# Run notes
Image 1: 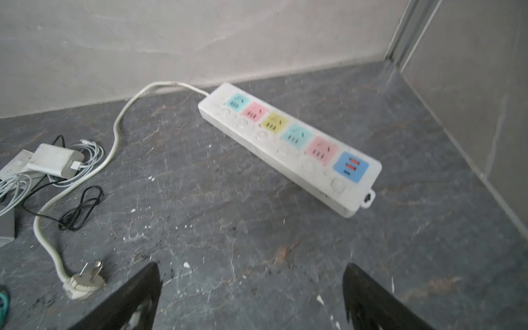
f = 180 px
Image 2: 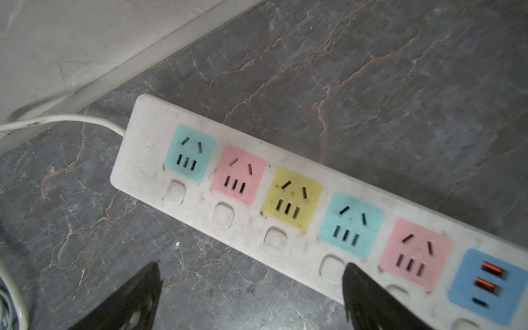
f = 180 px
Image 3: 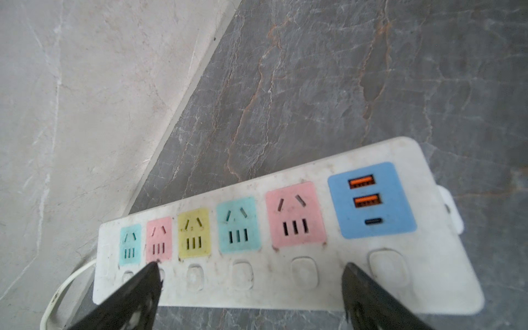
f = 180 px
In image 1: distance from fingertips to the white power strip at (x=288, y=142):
20.5 centimetres.
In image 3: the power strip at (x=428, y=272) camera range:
8.0 centimetres.
